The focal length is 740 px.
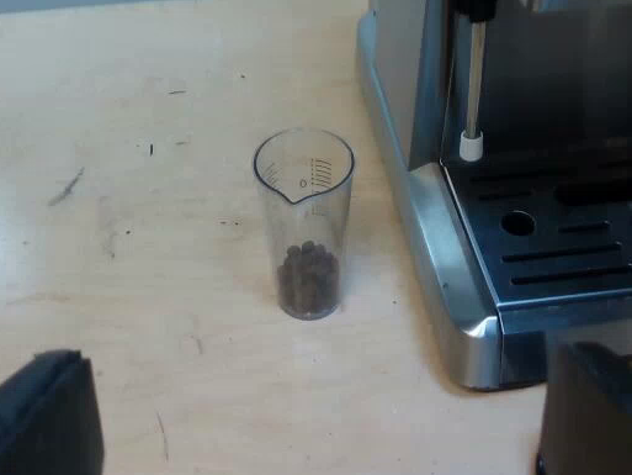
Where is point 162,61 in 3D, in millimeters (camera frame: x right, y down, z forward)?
(-128, -147, 621)

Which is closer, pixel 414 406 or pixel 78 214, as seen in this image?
pixel 414 406

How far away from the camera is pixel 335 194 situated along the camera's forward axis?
0.367 meters

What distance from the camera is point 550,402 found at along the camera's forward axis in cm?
11.9

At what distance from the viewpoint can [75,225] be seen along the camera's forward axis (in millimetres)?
500

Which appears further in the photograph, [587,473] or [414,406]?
[414,406]

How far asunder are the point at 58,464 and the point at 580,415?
0.073 m

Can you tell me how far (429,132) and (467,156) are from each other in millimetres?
32

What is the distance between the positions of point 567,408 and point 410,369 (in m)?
0.318

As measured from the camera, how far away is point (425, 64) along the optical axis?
0.410m

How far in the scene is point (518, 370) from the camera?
39.5 centimetres

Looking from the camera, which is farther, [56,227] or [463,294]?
[56,227]

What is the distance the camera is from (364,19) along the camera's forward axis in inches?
22.30

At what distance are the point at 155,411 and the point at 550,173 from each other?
265 millimetres

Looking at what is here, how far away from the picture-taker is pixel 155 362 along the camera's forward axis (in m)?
0.430

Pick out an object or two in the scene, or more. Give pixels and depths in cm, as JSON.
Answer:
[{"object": "slotted metal drip tray", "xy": [588, 228], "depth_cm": 41.9}, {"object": "thin steel steam wand", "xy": [472, 80], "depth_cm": 39.2}, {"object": "brushed-steel espresso machine", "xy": [403, 68], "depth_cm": 44.8}, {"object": "pale wooden table", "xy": [83, 167], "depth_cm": 53.8}]

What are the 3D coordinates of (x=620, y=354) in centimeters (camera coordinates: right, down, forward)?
(16.2, 6.2, 40.4)

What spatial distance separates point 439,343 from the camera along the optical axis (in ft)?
1.379
